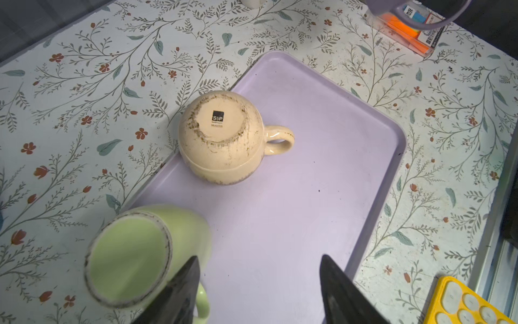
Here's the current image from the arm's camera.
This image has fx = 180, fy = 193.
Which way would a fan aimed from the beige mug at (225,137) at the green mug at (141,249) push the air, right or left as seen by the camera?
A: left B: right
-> A
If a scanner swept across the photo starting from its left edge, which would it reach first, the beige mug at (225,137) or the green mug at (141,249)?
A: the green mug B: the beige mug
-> A
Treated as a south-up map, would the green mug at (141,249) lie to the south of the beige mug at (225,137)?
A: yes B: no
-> B
